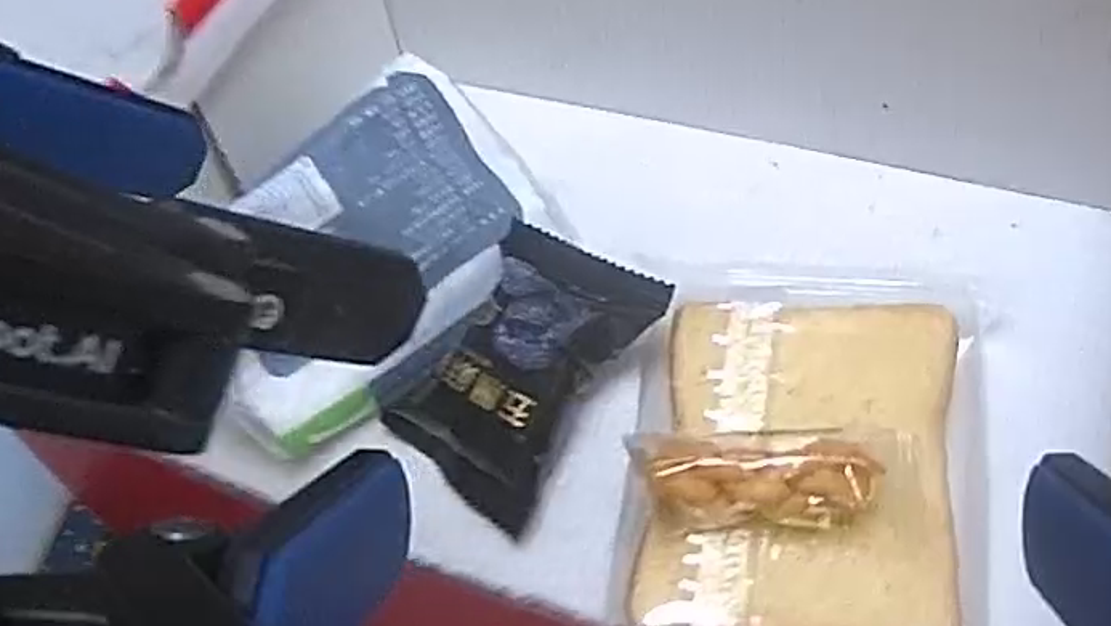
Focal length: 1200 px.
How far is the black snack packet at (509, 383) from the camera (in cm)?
33.6
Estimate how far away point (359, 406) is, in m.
0.33
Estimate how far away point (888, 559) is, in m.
0.27
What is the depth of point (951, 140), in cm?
37.3
